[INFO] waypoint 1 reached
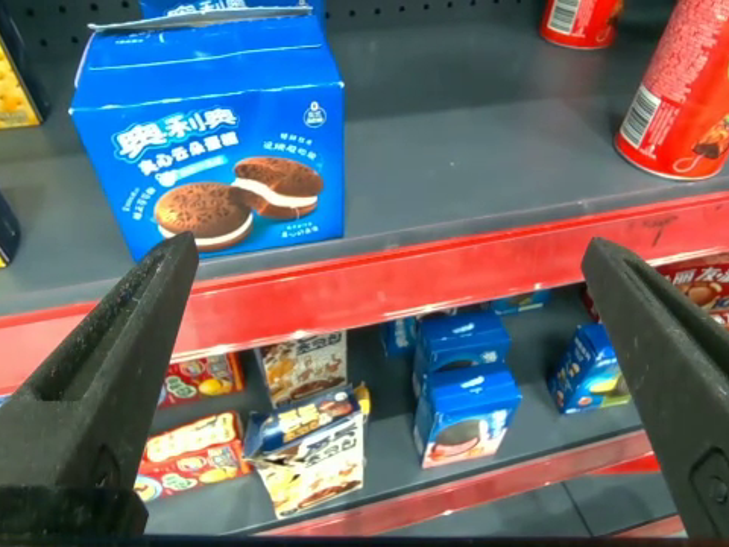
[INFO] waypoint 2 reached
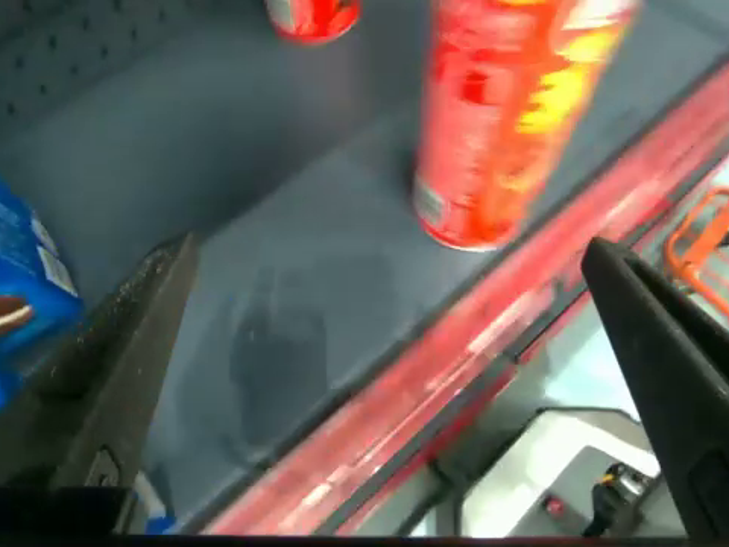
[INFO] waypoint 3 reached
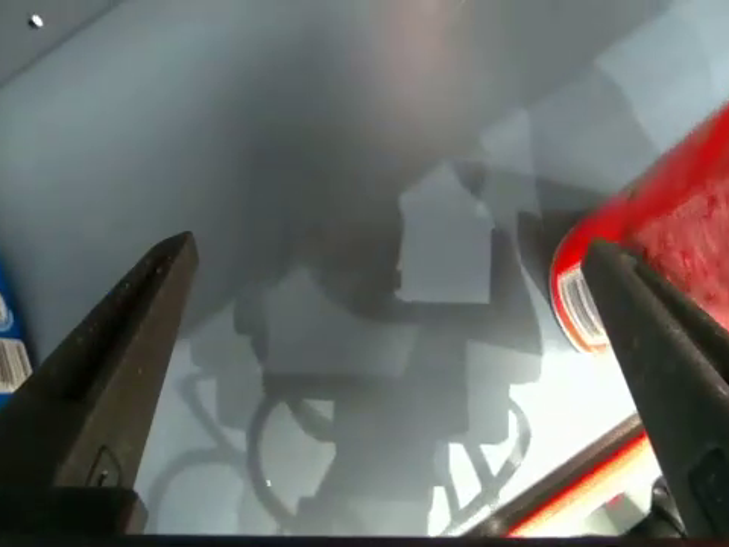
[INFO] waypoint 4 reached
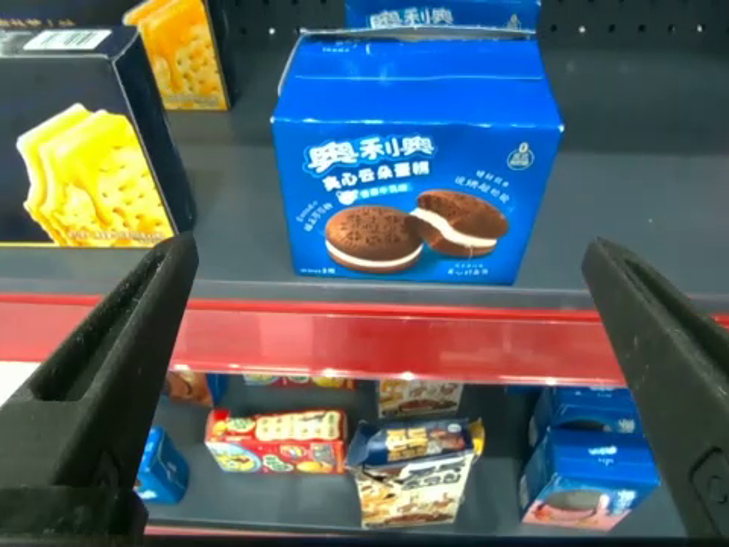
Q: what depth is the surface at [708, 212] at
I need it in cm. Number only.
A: 28.9
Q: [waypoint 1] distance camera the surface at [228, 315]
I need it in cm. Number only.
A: 25.8
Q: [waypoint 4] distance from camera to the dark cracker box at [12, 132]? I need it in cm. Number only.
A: 22.0
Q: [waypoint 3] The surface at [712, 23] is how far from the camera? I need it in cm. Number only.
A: 19.9
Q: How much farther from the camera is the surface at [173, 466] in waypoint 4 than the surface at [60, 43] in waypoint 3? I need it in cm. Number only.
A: 31.9
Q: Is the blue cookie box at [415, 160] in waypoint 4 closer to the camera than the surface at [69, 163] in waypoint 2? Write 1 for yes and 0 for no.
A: 1
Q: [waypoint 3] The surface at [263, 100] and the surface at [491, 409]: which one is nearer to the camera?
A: surface at [491, 409]
